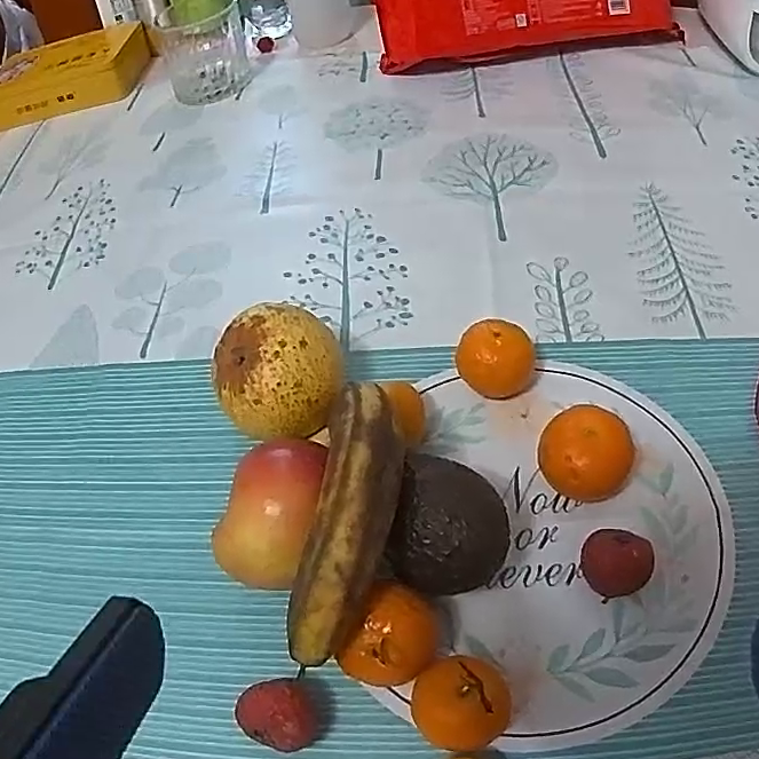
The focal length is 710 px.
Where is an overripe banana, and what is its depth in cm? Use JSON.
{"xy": [348, 536], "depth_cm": 24.8}
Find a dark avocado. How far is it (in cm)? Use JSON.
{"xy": [445, 524], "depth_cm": 27.9}
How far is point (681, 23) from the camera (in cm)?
65.1
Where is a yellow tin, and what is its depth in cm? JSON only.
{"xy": [65, 78], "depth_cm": 57.9}
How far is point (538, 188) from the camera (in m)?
0.48
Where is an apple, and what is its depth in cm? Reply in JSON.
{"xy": [271, 513], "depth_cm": 27.7}
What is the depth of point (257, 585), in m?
0.28
